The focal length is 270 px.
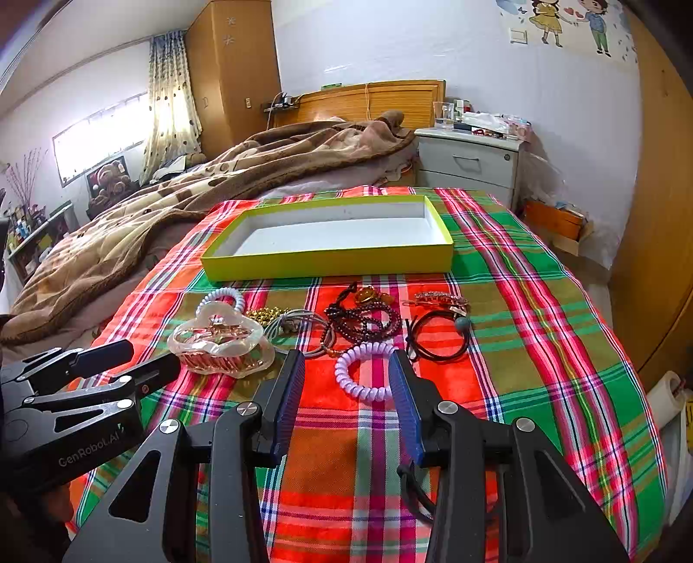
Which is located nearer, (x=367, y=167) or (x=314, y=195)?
(x=314, y=195)

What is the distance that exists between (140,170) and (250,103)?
1168mm

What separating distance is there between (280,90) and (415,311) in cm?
240.5

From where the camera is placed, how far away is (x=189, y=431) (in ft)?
0.22

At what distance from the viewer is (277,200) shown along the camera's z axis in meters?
0.49

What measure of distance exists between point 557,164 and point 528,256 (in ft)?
3.67

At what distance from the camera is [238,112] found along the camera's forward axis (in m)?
1.64

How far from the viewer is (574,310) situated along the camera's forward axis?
0.20m

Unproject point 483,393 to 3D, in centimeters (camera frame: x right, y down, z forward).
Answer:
(9.3, 6.9, 15.3)

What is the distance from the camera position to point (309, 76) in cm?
154.6

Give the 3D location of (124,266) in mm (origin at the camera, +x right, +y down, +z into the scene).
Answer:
(-507, -57, 459)

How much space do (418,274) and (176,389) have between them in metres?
0.25

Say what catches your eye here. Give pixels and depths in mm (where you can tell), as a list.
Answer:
- purple coil hair tie (368, 373)
- box (329, 260): 263 mm

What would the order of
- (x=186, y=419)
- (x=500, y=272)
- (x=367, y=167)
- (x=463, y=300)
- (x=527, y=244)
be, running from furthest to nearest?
(x=367, y=167), (x=527, y=244), (x=500, y=272), (x=463, y=300), (x=186, y=419)

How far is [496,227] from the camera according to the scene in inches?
12.95

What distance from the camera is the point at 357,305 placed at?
240 mm

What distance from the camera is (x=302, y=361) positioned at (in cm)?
11.8

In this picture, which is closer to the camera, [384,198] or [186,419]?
[186,419]
